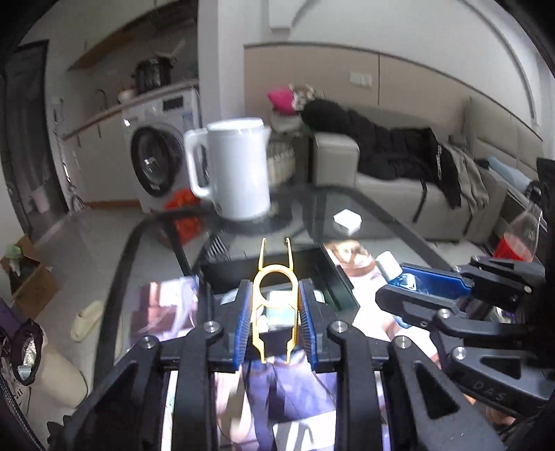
The z-distance from the camera to the bottle near (399, 274) is 4.9 inches.
The camera is separated from the grey sofa near (399, 194) by 36.2 inches.
The washing machine near (156, 156) and point (112, 347) differ in depth, and the closer of them is point (112, 347).
The depth of point (350, 67) minus the depth of point (256, 171) comes out to 27.4 inches.
The washing machine near (156, 156) and the grey sofa near (399, 194) are 56.1 inches apart.
